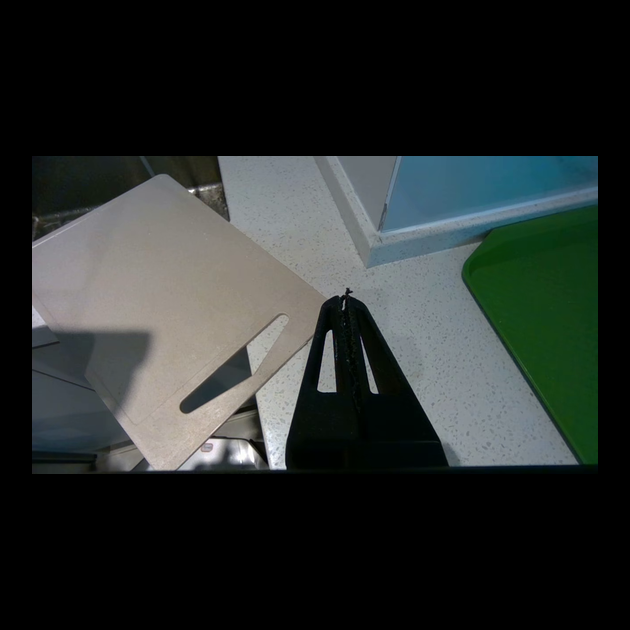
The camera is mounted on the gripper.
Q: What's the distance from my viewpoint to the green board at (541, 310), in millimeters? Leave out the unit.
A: 341
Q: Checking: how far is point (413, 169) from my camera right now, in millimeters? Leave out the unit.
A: 270
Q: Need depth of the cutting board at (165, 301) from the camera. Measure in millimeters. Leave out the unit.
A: 345
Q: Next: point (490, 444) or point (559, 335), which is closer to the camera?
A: point (490, 444)
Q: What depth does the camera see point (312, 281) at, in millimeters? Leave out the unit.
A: 361
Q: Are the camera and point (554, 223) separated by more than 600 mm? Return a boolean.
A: false
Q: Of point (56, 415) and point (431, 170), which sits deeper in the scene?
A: point (56, 415)
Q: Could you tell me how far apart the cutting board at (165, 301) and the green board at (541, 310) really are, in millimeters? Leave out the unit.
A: 455
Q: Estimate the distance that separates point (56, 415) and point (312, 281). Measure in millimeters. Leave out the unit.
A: 675
